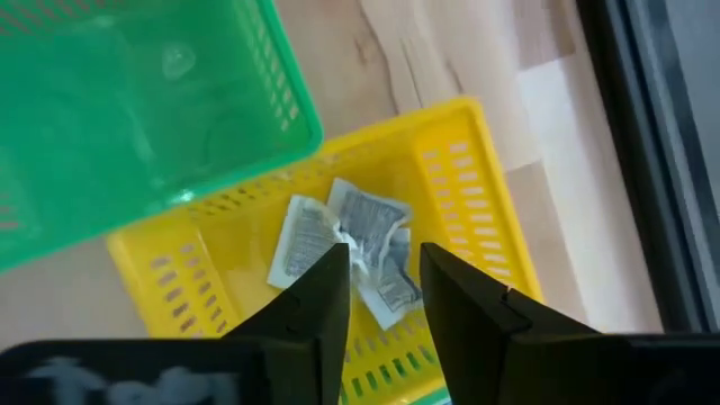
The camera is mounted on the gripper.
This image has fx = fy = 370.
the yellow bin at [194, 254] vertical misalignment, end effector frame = 3.1 centimeters down
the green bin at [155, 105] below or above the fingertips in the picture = above
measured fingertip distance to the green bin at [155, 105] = 15.0 centimeters
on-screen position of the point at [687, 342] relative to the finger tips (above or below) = below
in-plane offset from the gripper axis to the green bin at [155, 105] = 11.1 centimeters left / 3.7 centimeters up
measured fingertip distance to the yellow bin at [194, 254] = 11.4 centimeters
